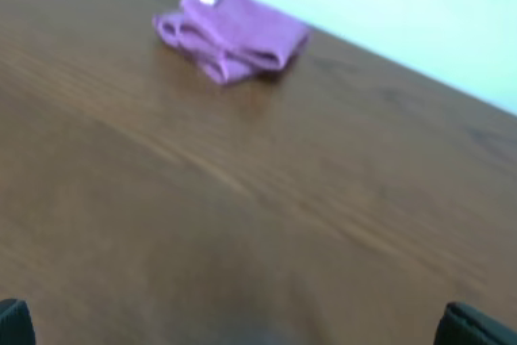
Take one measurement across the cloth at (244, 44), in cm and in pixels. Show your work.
Actual span ~ 12.2 cm
Opposite edges: (177, 11), (286, 65)
Span in the image = sqrt((286 - 177)**2 + (65 - 11)**2) = 122 px
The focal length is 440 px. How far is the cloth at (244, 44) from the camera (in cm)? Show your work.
Distance = focal length * actual span / span in the image = 440 * 12.2 / 122 = 44.0 cm
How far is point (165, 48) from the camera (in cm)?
44.4
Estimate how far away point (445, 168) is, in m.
0.433
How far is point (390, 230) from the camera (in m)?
0.347
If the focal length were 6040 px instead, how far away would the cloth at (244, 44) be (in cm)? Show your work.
Distance = focal length * actual span / span in the image = 6040 * 12.2 / 122 = 604.0 cm
